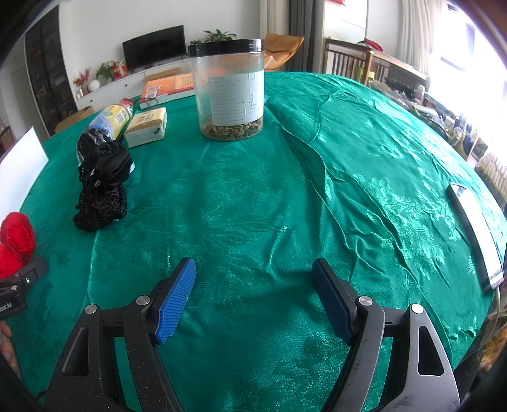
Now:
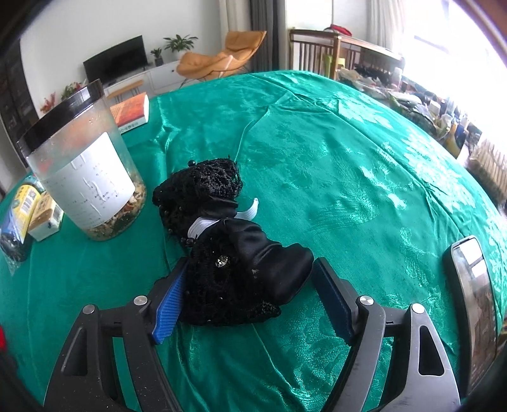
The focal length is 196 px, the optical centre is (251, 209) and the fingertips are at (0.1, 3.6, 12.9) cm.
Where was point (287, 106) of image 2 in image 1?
[340, 98]
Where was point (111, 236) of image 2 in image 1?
[240, 138]
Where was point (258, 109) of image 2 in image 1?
[321, 96]
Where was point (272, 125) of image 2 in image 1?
[335, 106]
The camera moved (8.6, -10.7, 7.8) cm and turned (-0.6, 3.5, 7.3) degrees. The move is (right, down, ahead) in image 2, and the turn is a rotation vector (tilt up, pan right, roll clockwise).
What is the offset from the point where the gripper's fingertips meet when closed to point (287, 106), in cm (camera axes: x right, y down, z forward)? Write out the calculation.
Same point in image 1: (340, 98)
Lens distortion: too large to triangulate
Depth: about 27.5 cm
Right of the camera: about 5.7 cm
Down from the camera: about -16.3 cm
Offset = (right, down, depth) - fingertips = (5.7, -16.3, 27.5) - (0.1, 3.6, 12.9) = (5.6, -19.9, 14.6) cm
Between the fingers? no
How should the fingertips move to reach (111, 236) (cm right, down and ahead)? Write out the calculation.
Same point in image 1: (240, 138)
Lens distortion: too large to triangulate
Depth: about 13.8 cm
Right of the camera: about -12.1 cm
Down from the camera: about 2.3 cm
Offset = (right, down, depth) - fingertips = (-12.1, 2.3, 13.8) - (0.1, 3.6, 12.9) = (-12.2, -1.3, 0.9) cm
Between the fingers? no
